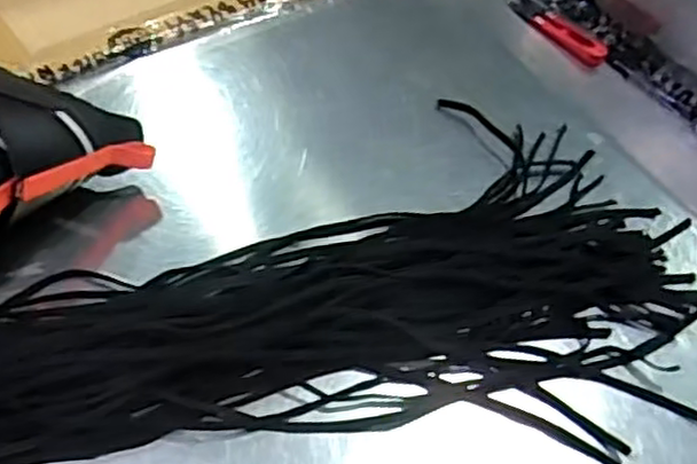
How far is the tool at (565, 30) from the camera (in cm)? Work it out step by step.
Edges: (510, 3), (605, 61)
True span across the view: about 9.4 cm
Span in pixels = sqrt((605 - 510)^2 + (61 - 3)^2) = 111 px
Focal length: about 780 px
Depth = focal length * true span / span in pixels = 780 * 9.4 / 111 = 66.1 cm
